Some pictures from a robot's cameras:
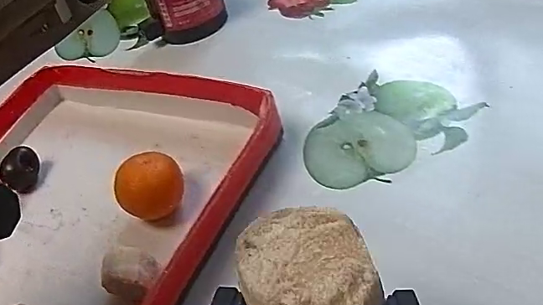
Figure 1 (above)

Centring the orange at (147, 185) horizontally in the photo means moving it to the right.
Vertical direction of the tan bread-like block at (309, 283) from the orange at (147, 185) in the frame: down
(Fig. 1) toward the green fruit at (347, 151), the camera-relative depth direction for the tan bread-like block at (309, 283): farther
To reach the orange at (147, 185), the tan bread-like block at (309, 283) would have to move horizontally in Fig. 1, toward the left.
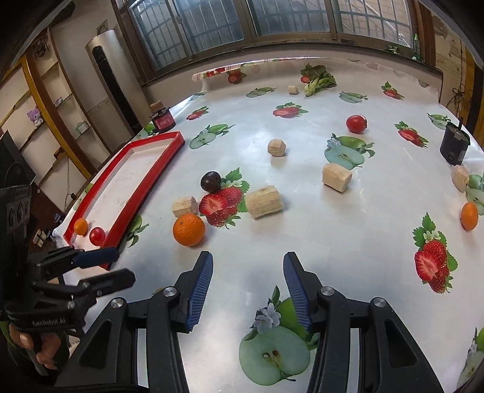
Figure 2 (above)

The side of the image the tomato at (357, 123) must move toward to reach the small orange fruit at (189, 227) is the left.
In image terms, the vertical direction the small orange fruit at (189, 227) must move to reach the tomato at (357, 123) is up.
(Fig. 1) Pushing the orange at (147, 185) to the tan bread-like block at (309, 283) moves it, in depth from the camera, closer
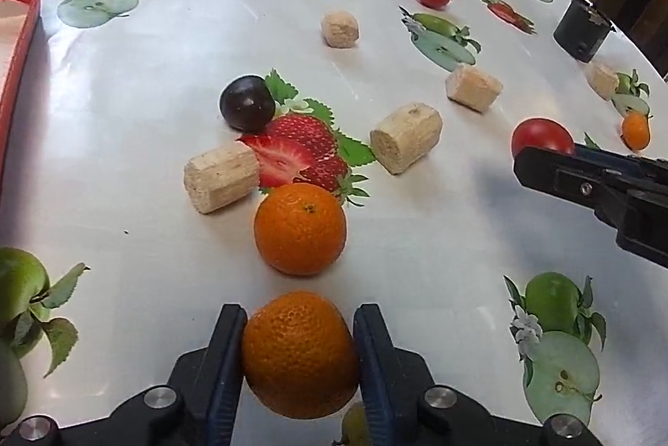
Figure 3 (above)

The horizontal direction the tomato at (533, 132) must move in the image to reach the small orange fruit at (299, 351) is left.
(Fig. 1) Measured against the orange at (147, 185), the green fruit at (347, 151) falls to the right in the image.
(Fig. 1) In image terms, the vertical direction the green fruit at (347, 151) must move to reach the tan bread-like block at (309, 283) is down.
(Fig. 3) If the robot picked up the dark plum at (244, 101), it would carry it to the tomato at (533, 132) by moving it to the right in the frame.
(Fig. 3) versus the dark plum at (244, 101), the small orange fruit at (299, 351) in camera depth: closer
